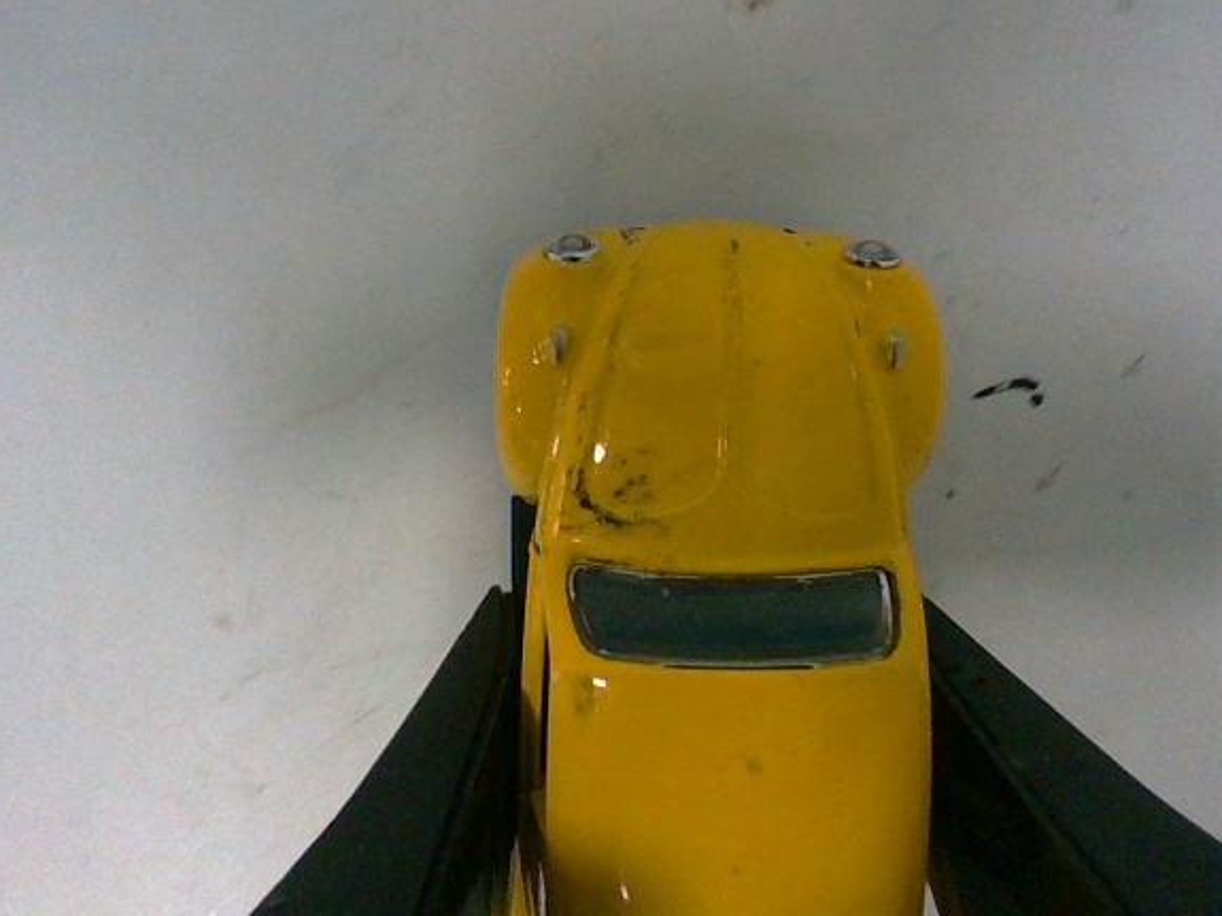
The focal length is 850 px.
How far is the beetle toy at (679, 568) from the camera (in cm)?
7.9
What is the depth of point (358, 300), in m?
0.104
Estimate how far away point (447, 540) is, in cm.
10.7
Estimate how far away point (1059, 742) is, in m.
0.067
